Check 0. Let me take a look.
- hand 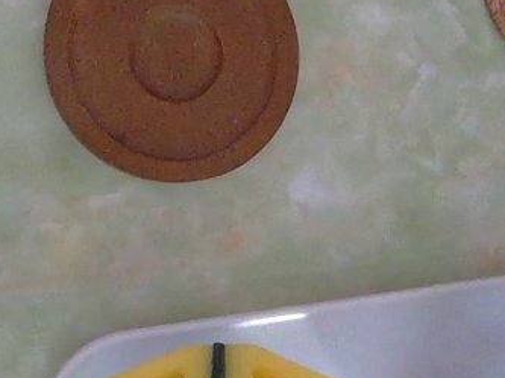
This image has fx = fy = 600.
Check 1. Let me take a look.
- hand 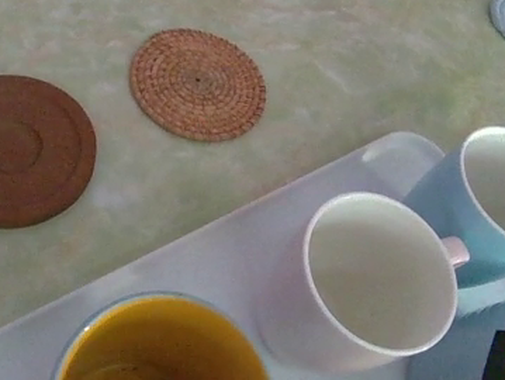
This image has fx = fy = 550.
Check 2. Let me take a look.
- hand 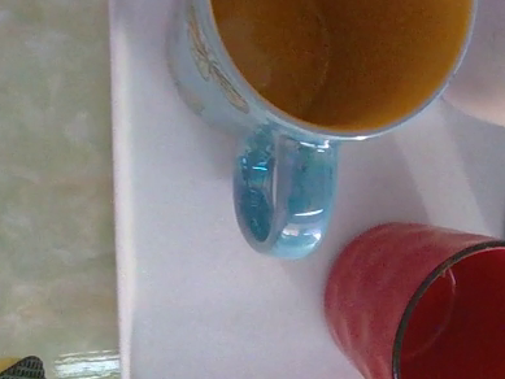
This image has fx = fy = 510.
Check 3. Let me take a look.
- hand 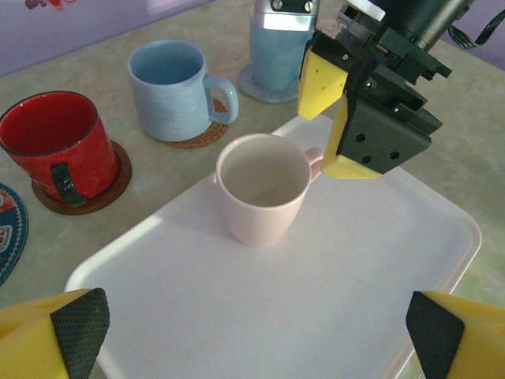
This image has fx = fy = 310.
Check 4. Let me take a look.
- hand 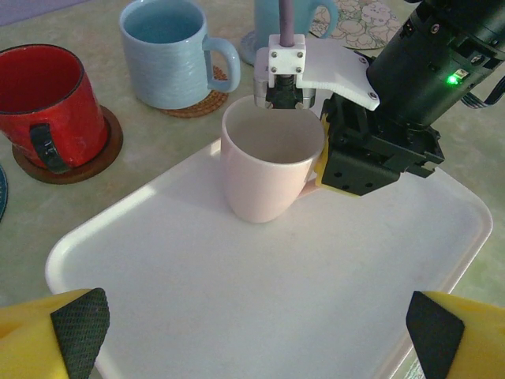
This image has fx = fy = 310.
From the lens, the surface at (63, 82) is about 309 millimeters away.
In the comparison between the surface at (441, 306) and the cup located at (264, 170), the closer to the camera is the surface at (441, 306).
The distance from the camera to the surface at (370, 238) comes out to 315 millimeters.
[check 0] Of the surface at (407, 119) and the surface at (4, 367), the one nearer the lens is the surface at (4, 367).
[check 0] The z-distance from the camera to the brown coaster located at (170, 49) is 245 millimeters.
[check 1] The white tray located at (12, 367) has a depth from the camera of 287 millimeters.
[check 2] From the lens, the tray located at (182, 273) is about 252 millimeters away.
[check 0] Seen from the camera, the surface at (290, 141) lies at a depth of 275 millimeters.
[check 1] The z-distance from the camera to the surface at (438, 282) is 288 millimeters.
